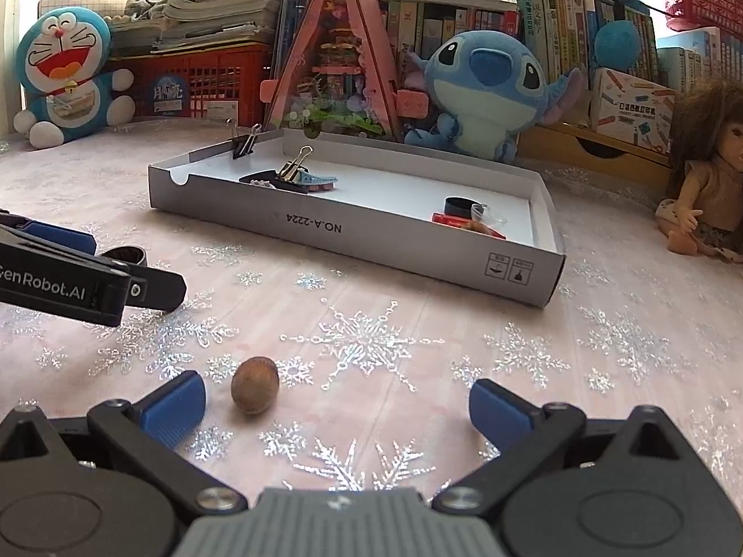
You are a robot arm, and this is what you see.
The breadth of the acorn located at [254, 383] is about 0.7 in.
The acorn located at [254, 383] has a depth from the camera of 5.8 in.
